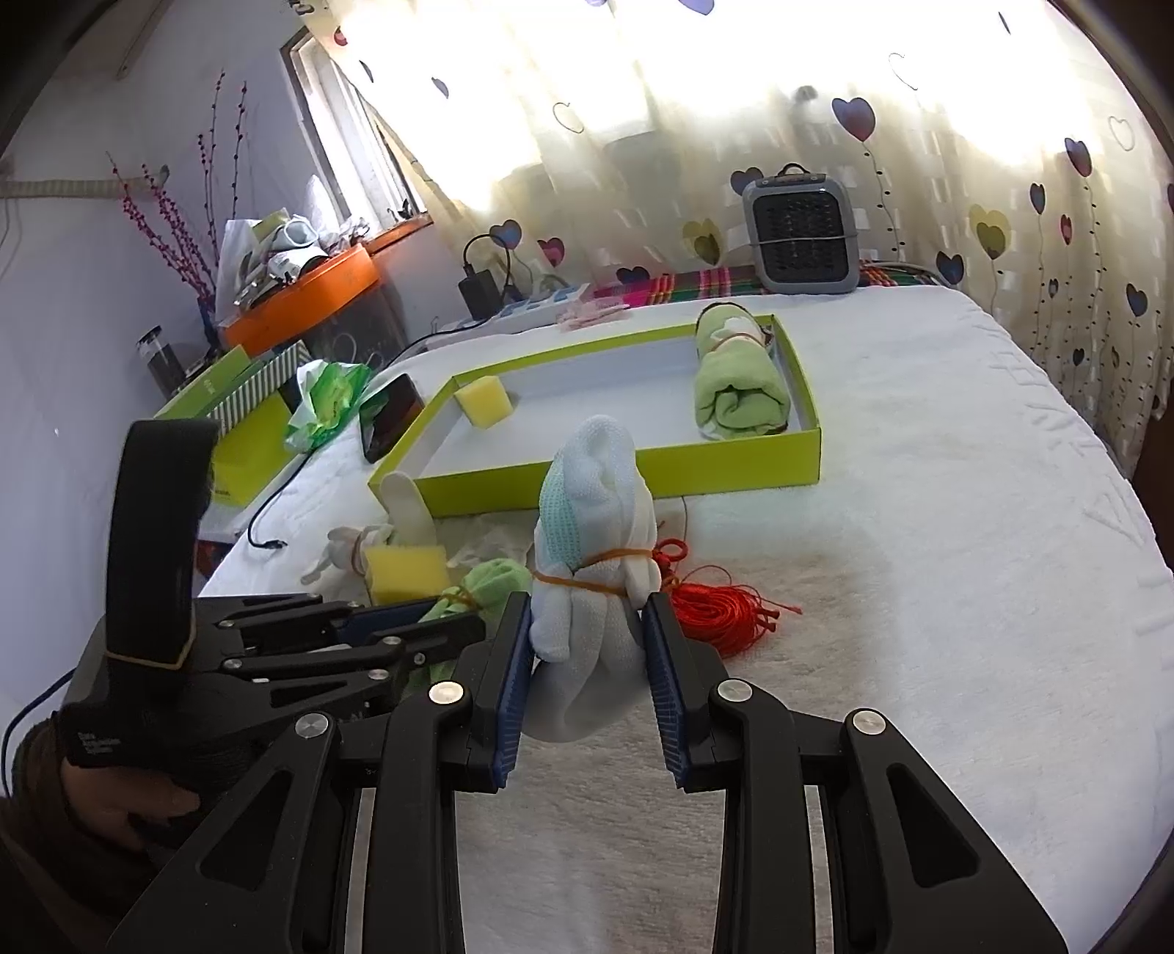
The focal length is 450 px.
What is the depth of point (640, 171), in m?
0.482
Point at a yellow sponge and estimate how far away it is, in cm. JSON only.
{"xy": [483, 398], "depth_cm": 33.9}
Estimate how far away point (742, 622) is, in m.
0.155
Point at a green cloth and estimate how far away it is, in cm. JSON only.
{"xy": [739, 392], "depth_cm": 22.8}
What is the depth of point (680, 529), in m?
0.216
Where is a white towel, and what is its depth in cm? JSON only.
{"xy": [596, 501], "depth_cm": 10.2}
